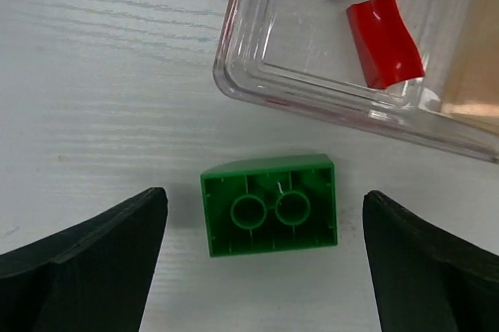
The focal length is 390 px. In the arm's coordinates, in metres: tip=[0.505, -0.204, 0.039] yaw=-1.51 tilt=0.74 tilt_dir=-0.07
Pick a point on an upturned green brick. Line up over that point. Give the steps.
Upturned green brick: pixel (269, 204)
Spot straight below the gripper: (261, 197)
Offset right in the image ≈ 0.003 m
Offset up in the image ≈ -0.001 m
Image right, in the arm's axes = (cos(yaw), sin(yaw)) = (cos(-1.51), sin(-1.51)) = (0.061, -0.998)
Image up, in the arm's axes = (-sin(yaw), cos(yaw)) = (0.998, 0.061)
Move = offset right · image right + offset up · image up = 0.003 · (0.061, -0.998) + (-0.001) · (0.998, 0.061) = (-0.001, -0.003) m
Goal = tip + move = (0.505, -0.204) + (-0.001, -0.003) = (0.504, -0.207) m
Distance to move = √((-0.001)² + (-0.003)²) = 0.003 m
Lined up before moving (within 0.02 m)? 0.003 < 0.02, so yes
